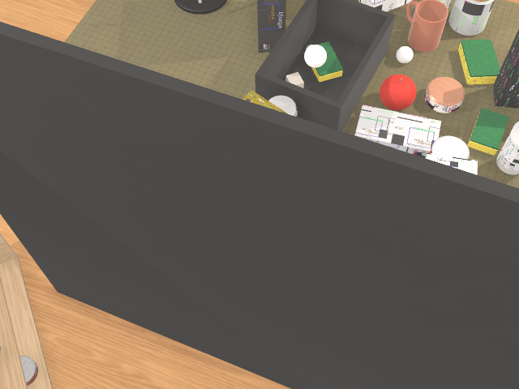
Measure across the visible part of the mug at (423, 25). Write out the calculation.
Physical size ≈ 7.4 cm
Edges: (411, 25), (443, 25)
Size in pixels = 443 − 411 = 32 px
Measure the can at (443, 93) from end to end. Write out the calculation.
Physical size ≈ 8.4 cm
Edges: (426, 88), (462, 100)
Size in pixels = √((462 − 426)² + (100 − 88)²) = 38 px
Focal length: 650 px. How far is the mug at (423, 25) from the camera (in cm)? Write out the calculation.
Distance = focal length × physical size ÷ size in pixels = 650 × 7.4 ÷ 32 = 150.3 cm
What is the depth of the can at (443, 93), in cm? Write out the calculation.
Distance = focal length × physical size ÷ size in pixels = 650 × 8.4 ÷ 38 = 143.7 cm
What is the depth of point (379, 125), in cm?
142.5
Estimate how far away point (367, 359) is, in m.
1.43
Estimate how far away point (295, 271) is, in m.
1.19
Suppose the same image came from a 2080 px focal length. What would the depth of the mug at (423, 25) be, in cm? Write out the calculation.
Distance = focal length × physical size ÷ size in pixels = 2080 × 7.4 ÷ 32 = 481.0 cm
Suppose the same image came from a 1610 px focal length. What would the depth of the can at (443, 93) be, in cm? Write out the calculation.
Distance = focal length × physical size ÷ size in pixels = 1610 × 8.4 ÷ 38 = 355.9 cm
